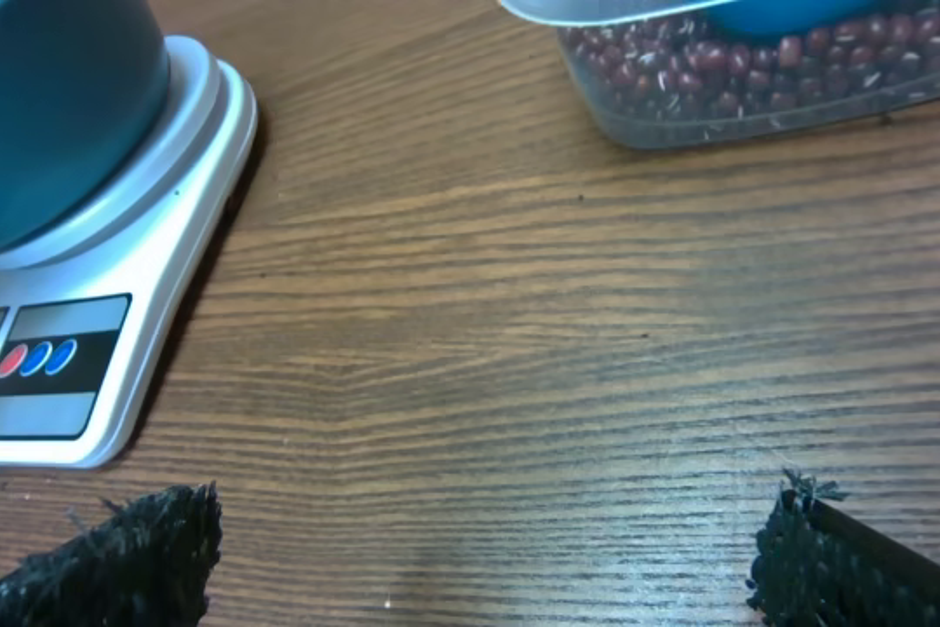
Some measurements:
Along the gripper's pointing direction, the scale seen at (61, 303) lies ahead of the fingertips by 13.4 cm.
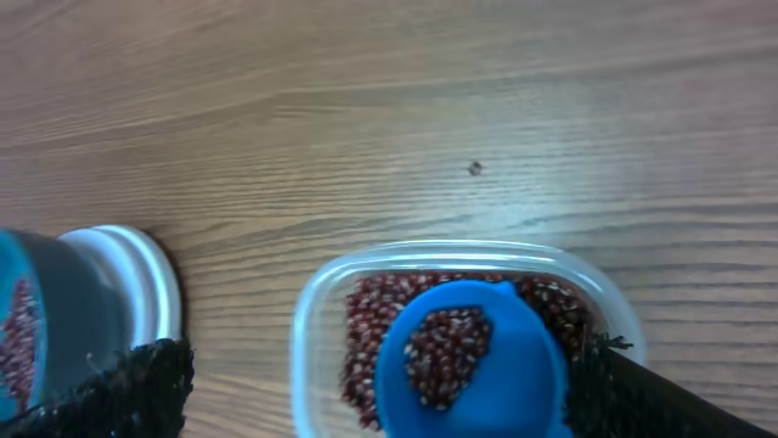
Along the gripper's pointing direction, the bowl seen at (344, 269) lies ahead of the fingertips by 9.9 cm.
